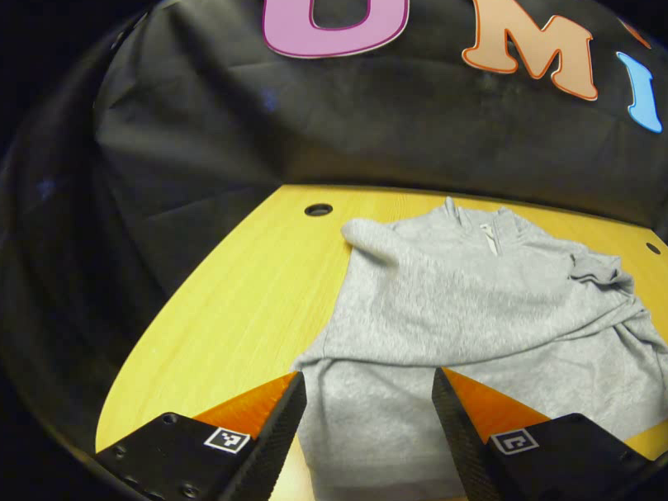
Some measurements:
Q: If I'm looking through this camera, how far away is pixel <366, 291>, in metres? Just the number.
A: 0.273
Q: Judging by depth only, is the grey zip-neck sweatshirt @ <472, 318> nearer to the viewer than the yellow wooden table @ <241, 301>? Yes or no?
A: Yes.
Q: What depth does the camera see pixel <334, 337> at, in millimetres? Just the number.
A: 233
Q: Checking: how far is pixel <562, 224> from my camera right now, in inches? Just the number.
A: 15.5
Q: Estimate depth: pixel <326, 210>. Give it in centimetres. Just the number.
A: 50.1
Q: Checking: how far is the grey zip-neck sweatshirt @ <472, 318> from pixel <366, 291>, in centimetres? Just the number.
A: 11.3
